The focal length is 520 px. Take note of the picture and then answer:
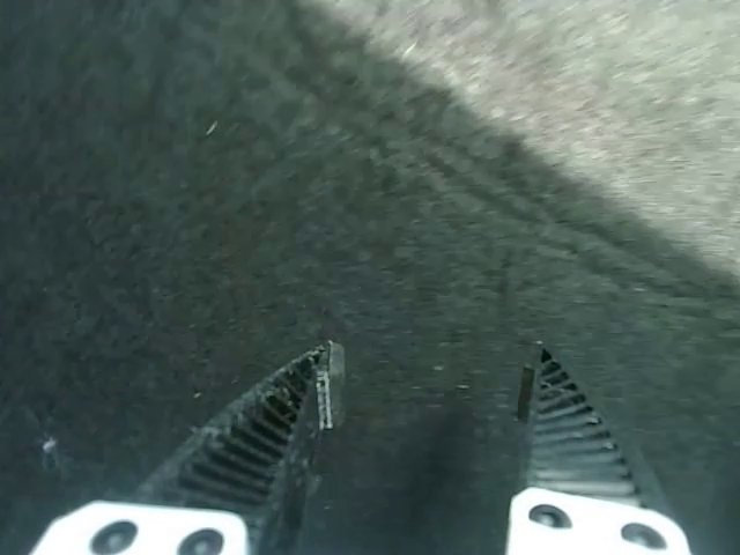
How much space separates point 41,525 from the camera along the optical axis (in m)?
0.164

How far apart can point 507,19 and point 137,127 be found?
0.123 metres

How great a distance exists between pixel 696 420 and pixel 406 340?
0.094m

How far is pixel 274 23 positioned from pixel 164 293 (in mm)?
93

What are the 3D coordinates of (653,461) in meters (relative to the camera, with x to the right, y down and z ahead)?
(0.090, 0.060, 0.164)

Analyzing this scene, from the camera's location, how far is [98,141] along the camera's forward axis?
0.551ft

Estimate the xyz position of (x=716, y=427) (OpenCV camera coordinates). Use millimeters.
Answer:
(110, 49, 164)

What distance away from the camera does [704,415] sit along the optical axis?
6.47 inches

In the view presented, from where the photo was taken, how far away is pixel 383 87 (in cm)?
16.7

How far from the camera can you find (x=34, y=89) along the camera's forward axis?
6.63 inches

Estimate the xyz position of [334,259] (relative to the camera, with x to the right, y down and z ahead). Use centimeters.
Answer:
(-0.9, -0.3, 16.4)

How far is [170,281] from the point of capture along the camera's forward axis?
166mm

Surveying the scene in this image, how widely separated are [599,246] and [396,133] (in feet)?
0.240

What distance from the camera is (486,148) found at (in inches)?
6.55

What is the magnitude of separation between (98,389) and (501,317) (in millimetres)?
128

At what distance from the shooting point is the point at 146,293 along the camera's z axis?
166 mm

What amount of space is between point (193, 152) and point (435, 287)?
88mm

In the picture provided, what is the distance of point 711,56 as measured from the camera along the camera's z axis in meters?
0.169
